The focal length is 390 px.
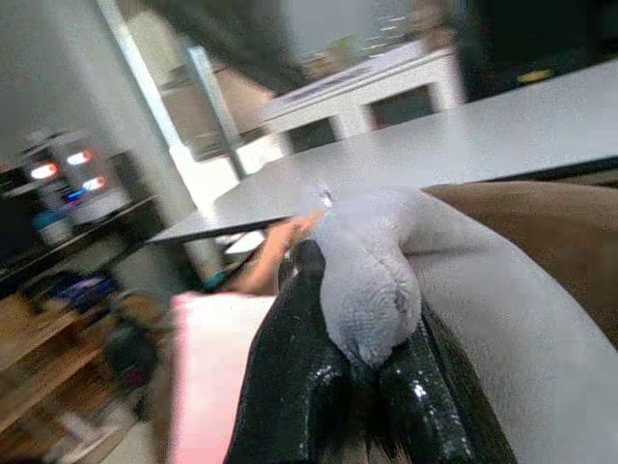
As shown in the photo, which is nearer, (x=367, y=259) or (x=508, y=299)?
(x=367, y=259)

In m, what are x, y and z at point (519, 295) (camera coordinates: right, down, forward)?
(0.054, 0.017, 0.100)

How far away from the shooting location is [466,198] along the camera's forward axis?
1.893ft

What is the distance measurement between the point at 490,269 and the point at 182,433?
0.511m

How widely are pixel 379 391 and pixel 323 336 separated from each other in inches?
0.48

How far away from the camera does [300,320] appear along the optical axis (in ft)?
0.209

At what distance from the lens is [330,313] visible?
0.063m

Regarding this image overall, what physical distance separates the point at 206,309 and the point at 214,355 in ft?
0.229

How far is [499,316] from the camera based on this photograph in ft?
0.311

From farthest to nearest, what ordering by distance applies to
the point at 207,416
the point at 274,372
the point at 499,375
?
the point at 207,416 → the point at 499,375 → the point at 274,372

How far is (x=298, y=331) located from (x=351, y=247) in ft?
0.059

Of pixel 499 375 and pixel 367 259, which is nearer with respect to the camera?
pixel 367 259

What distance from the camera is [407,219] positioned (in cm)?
8.7

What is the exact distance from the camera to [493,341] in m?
0.091

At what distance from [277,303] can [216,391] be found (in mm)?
483

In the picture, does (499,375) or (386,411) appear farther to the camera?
(499,375)

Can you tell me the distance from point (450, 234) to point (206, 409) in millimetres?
482

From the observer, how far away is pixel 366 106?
4.163 feet

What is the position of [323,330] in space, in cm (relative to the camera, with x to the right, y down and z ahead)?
(0.2, 1.6, 6.2)

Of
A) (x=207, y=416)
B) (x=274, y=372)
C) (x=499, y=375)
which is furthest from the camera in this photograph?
(x=207, y=416)

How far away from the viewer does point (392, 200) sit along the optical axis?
0.294ft

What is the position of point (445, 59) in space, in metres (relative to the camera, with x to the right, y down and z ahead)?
(0.383, -0.478, 1.102)

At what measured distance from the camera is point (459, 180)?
689 millimetres
